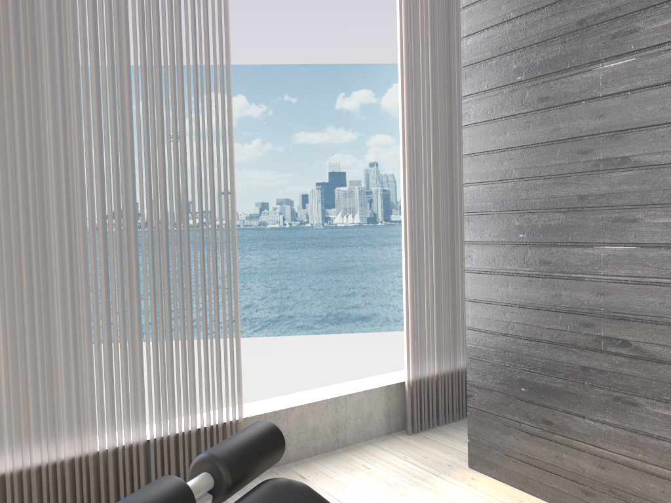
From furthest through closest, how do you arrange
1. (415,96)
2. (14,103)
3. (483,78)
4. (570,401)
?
(415,96) > (483,78) > (570,401) > (14,103)

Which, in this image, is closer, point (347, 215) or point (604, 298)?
point (604, 298)

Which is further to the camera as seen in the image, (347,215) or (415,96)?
(347,215)

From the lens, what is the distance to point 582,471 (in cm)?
213

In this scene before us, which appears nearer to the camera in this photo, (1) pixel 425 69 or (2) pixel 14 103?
(2) pixel 14 103

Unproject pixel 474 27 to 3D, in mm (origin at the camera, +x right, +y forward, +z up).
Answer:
(587, 2451, 944)

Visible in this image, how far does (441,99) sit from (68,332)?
83.7 inches

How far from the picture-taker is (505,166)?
2354 millimetres

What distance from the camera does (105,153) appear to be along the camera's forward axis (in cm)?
214

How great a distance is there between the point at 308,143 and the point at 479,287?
97.3 feet

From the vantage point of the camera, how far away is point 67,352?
2.12 metres

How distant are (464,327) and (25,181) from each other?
2.29 m

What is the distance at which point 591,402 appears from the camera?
209cm

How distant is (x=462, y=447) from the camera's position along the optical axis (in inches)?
112

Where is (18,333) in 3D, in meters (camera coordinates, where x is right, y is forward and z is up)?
(-1.09, 1.99, -0.28)

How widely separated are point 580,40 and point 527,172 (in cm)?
50

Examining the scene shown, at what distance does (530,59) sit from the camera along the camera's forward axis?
2.23m

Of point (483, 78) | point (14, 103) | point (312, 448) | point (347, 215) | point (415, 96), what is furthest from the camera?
point (347, 215)

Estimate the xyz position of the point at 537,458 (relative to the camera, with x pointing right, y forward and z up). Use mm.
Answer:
(798, 2293, -816)

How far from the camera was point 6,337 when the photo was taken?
6.49 ft

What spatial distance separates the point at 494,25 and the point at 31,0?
1.74 meters

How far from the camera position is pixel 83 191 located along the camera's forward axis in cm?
213

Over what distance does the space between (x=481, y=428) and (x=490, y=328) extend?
17.7 inches
